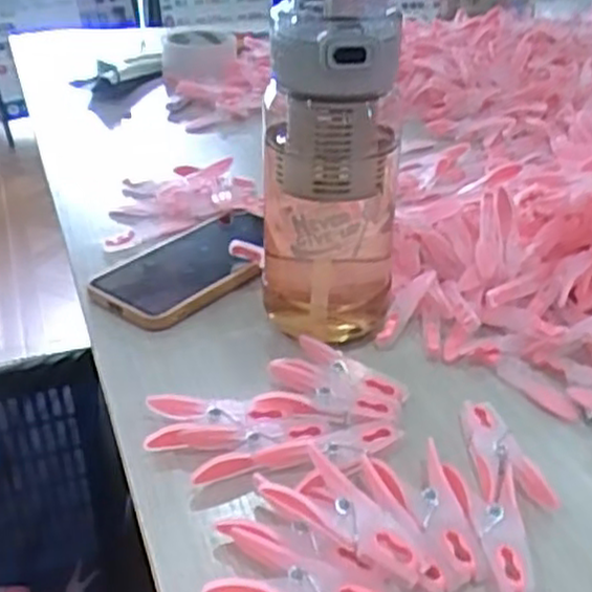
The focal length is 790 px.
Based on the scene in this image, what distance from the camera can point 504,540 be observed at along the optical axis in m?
0.348

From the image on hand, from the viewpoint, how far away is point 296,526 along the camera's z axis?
1.160 ft

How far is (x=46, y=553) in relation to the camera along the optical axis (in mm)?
1146

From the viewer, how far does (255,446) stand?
15.78 inches

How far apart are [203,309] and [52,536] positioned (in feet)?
2.510

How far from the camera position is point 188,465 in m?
0.409

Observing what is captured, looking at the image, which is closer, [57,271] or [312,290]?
[312,290]

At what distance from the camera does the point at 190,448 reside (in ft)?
1.349

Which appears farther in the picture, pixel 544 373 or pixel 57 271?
pixel 57 271

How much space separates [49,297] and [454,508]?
1.618 metres

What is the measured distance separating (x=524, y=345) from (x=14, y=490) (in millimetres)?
872

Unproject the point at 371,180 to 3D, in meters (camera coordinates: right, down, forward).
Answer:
(0.042, -0.065, 0.443)

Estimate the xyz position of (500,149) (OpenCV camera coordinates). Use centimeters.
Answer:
(19.0, -13.6, 73.5)

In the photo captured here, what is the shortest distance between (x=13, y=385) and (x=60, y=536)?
264 mm

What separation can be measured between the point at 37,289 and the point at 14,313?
91mm

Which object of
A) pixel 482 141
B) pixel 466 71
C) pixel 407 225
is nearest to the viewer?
pixel 407 225

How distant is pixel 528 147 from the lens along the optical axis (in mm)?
735

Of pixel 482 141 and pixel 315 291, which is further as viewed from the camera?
pixel 482 141

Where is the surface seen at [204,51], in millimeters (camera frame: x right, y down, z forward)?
(-105, -282, 914)

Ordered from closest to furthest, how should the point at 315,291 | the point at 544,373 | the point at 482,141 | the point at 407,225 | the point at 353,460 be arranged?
the point at 353,460
the point at 544,373
the point at 315,291
the point at 407,225
the point at 482,141

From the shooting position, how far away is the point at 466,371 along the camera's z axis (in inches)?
18.52

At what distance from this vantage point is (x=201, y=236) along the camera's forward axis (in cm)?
59.6

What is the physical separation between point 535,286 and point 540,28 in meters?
0.492
